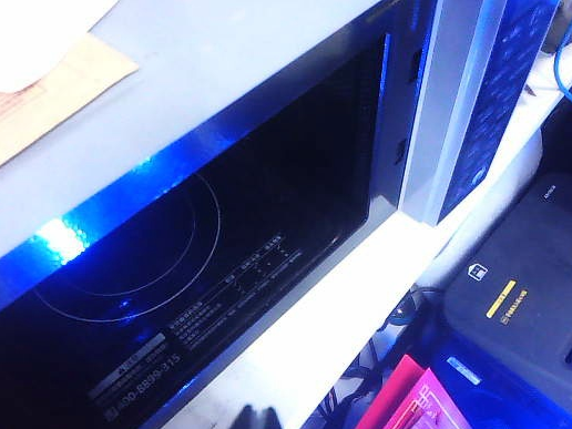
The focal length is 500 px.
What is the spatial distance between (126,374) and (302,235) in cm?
16.5

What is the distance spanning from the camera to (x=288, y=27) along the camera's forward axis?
0.22 m

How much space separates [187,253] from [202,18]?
226 millimetres

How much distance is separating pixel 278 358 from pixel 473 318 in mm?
359

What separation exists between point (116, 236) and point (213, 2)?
0.830 ft

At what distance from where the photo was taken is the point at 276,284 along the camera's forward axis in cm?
39.1

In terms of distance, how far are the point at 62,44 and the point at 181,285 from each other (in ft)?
0.72

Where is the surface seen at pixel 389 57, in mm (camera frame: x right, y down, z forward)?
(57, -87, 277)

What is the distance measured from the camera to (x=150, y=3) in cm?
23.3

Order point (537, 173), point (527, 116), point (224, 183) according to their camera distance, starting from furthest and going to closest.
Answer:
point (537, 173) > point (527, 116) > point (224, 183)

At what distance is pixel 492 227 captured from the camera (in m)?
0.77

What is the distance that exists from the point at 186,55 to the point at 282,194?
23.1 centimetres

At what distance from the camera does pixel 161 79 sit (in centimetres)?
20.6

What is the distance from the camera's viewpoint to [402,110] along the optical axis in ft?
1.08

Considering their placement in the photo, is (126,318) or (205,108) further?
(126,318)

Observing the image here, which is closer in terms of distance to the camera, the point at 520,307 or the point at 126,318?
the point at 126,318

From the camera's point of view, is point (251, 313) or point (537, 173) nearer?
point (251, 313)

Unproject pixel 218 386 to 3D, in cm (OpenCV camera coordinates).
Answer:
(-5.1, 13.2, 38.9)

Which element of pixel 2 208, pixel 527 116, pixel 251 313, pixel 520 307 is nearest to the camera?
pixel 2 208

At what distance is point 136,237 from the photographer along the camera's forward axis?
42.7 cm

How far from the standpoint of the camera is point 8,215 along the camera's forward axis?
0.573 feet

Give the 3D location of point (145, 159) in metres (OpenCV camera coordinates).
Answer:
(-0.051, -0.020, 0.186)

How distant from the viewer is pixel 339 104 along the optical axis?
0.33 metres
